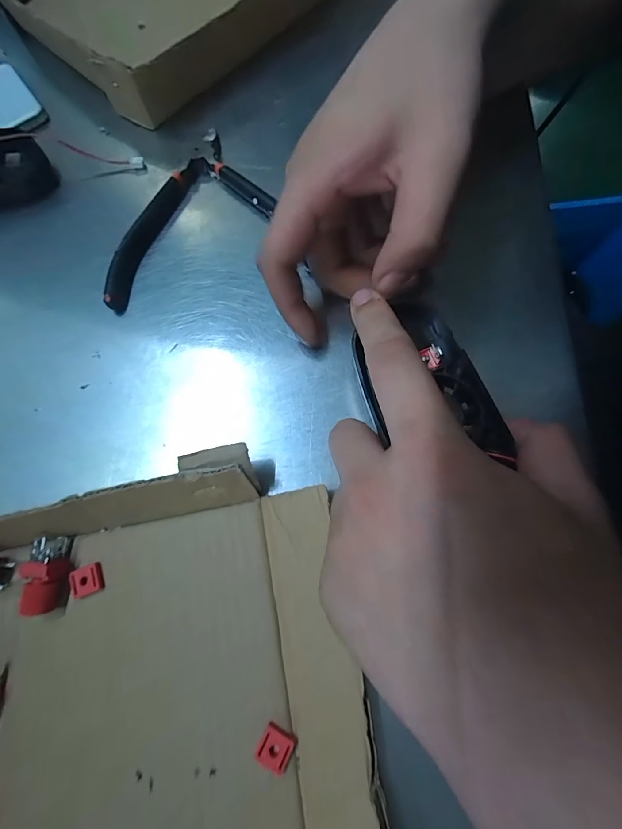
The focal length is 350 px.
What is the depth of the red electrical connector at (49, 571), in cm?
16.6
